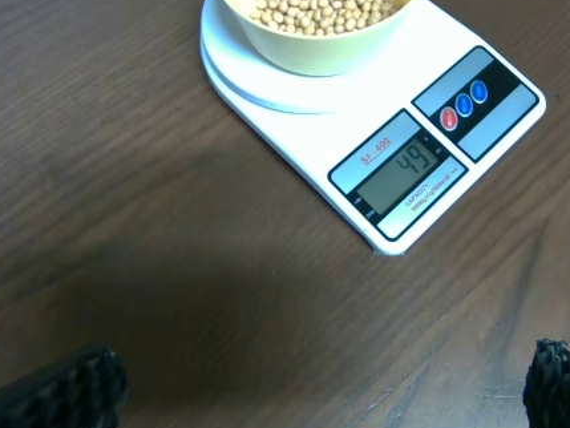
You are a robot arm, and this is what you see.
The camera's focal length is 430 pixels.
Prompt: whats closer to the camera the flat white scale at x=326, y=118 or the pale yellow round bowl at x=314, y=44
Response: The pale yellow round bowl.

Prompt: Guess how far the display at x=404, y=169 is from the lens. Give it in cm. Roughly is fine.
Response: 25cm.

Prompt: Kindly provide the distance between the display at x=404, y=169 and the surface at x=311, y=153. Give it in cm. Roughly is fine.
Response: 6cm.

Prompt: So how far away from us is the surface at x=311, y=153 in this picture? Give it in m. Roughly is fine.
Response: 0.25m.

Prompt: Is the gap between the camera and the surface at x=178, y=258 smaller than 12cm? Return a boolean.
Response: False

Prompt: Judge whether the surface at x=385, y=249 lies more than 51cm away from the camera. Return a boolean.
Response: False

